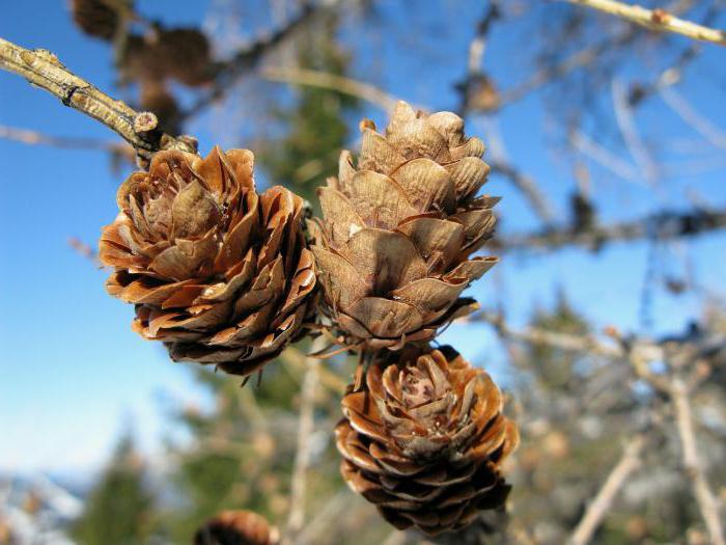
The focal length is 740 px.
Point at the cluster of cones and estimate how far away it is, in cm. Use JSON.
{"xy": [342, 289], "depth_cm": 9.6}
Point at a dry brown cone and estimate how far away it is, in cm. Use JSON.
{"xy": [403, 230], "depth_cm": 9.4}
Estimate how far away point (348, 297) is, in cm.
9.6
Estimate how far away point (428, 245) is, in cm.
9.5
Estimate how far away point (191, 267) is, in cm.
9.4
